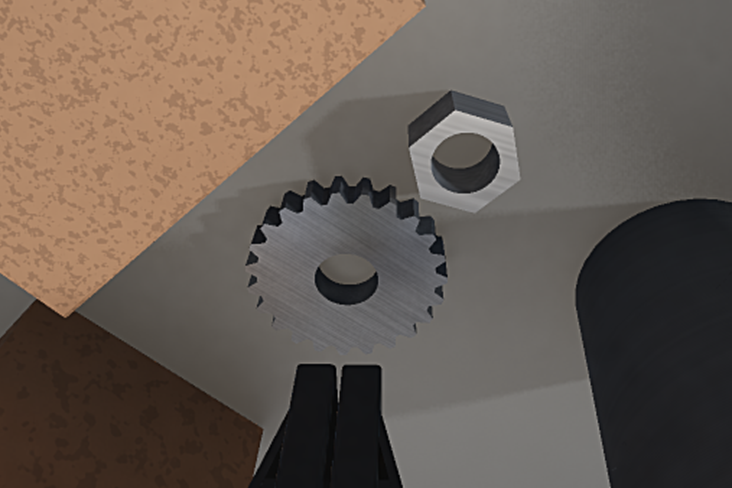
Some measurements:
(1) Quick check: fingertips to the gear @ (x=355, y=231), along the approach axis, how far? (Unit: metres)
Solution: 0.026 m in the pointing direction.
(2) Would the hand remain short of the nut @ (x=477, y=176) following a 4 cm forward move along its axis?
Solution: nope
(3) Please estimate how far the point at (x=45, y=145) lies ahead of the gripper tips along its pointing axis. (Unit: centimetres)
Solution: 1.1 cm along the approach axis.
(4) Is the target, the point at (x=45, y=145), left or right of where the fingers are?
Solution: From what I can see, left.
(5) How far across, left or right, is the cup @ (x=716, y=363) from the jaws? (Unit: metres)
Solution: Around 0.057 m right.
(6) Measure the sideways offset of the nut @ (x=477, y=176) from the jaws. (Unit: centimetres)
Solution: Best guess: 2.6 cm right.
